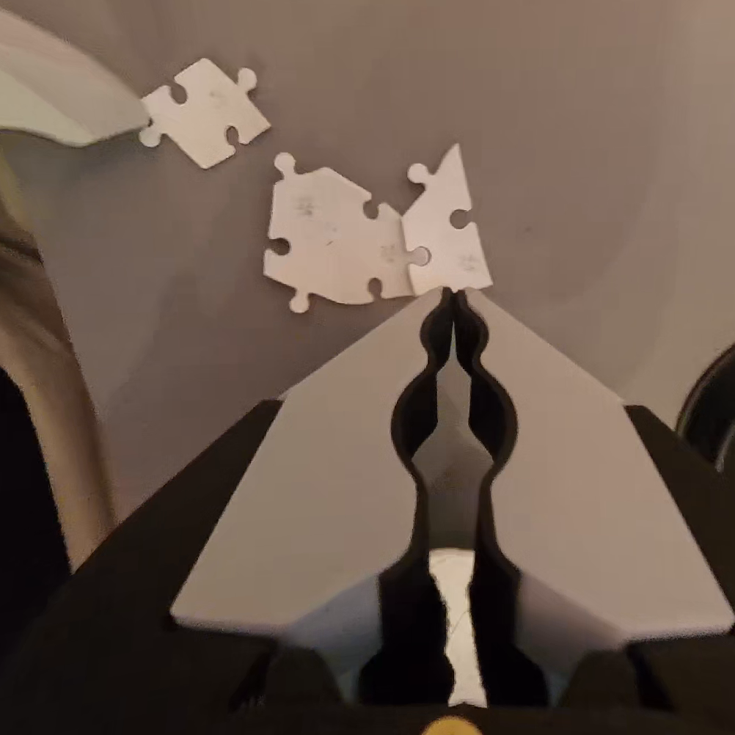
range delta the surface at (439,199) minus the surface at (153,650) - 10.3 centimetres
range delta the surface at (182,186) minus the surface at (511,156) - 3.7 centimetres
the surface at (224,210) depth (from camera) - 19.4 centimetres
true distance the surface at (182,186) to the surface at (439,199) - 8.3 centimetres
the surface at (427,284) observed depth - 17.8 centimetres
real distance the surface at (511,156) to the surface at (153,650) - 14.3 centimetres
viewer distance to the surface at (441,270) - 17.5 centimetres
